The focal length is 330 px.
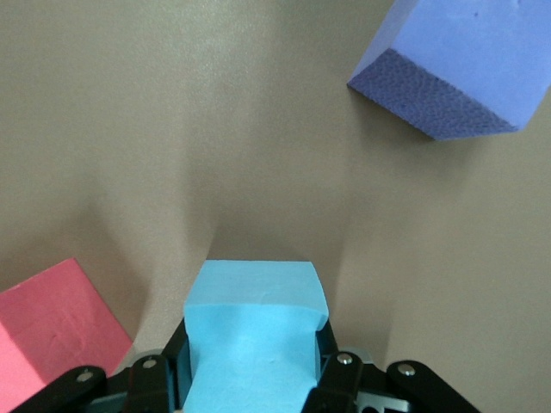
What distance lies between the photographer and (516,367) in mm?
209

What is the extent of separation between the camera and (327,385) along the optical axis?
3.82 inches

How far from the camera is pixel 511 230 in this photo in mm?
194

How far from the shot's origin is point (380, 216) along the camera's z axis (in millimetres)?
189

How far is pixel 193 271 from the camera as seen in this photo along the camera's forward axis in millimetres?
188

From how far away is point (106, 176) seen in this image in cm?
17.8

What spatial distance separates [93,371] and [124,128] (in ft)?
0.388

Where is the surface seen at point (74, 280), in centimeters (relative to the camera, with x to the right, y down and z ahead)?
(-10.6, 3.8, 17.2)

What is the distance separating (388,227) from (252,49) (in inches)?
4.80

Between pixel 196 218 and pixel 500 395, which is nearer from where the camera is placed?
pixel 196 218

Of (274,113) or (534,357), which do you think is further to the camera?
(534,357)

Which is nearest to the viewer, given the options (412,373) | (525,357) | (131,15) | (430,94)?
(412,373)

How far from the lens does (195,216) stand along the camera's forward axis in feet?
0.602

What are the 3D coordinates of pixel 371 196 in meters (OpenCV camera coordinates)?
(0.053, -0.006, 0.187)

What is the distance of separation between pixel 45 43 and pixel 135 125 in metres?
0.058

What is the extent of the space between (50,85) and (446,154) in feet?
0.704

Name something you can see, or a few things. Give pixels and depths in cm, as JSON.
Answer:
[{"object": "light blue block", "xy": [254, 332], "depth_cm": 12.8}, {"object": "purple block", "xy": [455, 68], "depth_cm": 12.1}]

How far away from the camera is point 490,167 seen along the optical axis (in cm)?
18.8
